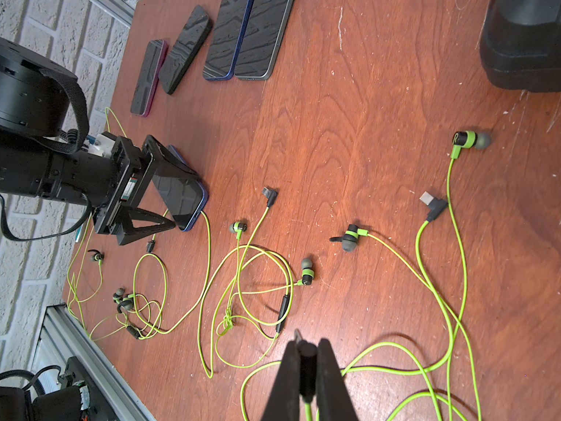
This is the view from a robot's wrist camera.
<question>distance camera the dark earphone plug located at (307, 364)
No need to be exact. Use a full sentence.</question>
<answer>The camera is separated from the dark earphone plug located at (307, 364) by 8 cm.</answer>
